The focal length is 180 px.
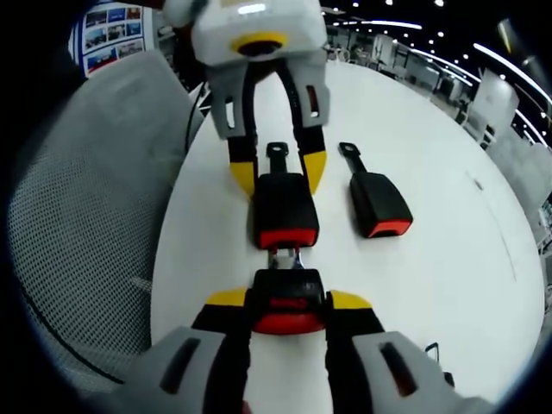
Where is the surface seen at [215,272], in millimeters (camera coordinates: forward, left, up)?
(139, 56, -51)

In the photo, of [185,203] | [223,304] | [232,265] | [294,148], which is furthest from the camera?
[294,148]

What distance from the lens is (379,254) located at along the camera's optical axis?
0.154 metres

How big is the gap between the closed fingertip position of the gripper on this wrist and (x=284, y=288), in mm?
21

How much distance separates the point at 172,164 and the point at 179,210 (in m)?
0.101

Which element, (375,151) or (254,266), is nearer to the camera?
(254,266)

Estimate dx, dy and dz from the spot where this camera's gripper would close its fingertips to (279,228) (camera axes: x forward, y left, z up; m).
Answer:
(0.009, 0.006, 0.049)

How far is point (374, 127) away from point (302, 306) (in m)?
0.354

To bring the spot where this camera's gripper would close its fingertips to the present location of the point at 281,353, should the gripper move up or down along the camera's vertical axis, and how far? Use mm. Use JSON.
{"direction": "down", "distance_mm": 42}

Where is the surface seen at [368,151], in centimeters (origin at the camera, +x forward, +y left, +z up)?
(25.1, -13.4, 9.3)

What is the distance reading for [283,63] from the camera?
0.350 feet

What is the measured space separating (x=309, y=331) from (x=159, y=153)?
26.4 cm

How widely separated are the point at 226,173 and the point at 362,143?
0.215 meters

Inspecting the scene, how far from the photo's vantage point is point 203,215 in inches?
6.75

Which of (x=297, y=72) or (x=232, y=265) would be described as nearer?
(x=297, y=72)

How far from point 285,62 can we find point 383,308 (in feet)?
0.699

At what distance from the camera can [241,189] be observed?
0.193 metres

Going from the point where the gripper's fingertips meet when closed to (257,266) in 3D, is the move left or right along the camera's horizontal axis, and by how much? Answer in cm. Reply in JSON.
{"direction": "left", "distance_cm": 2.4}

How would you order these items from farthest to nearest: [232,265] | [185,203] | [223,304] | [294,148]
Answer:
[294,148]
[185,203]
[232,265]
[223,304]

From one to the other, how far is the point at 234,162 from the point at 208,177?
0.232 ft

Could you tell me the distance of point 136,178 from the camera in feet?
0.525

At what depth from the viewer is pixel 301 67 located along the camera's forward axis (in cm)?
10.6

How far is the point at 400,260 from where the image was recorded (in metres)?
0.150

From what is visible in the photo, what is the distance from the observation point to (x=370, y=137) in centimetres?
27.9

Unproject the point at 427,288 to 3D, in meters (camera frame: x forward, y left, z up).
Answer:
(0.129, -0.147, -0.078)

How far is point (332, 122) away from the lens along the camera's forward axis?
29.8 centimetres

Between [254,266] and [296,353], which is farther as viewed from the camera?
[254,266]
